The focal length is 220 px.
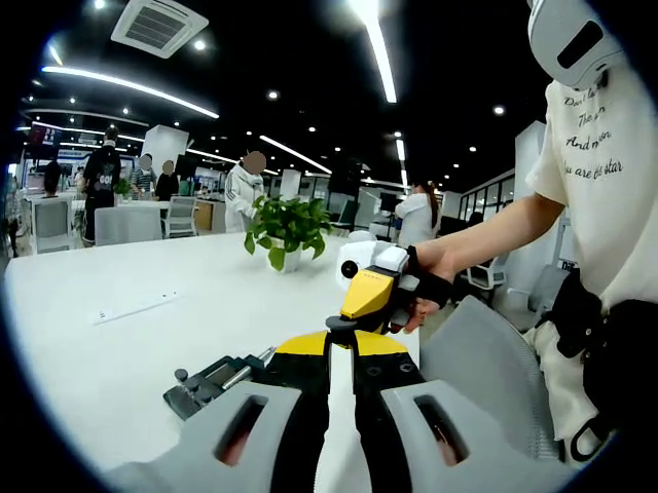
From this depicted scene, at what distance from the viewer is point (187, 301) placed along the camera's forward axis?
43.3 centimetres

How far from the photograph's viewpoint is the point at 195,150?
15.407 feet

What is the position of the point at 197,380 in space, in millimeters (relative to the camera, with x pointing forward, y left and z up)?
(188, 177, -181)

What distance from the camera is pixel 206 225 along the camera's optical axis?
399.0cm

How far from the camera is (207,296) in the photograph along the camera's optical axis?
49.0 centimetres

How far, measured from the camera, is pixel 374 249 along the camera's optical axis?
240 mm

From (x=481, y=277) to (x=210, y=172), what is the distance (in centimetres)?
626.3

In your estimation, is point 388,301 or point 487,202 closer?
point 388,301

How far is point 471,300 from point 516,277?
2.126m

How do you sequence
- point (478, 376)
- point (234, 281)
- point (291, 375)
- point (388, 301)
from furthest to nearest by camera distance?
point (234, 281) > point (478, 376) > point (388, 301) > point (291, 375)

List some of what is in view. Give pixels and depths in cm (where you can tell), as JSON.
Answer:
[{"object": "potted plant", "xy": [288, 227], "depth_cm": 76.9}, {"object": "air-conditioning vent", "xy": [159, 24]}]

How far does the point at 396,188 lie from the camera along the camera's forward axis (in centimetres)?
571.1

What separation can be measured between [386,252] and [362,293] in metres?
0.064

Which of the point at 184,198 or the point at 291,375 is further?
the point at 184,198

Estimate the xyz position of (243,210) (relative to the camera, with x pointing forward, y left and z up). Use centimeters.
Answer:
(149.3, 69.7, 20.9)

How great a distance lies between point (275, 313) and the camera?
49.5 centimetres

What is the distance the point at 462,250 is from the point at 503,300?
7.761 ft

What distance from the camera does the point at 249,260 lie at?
0.878 meters
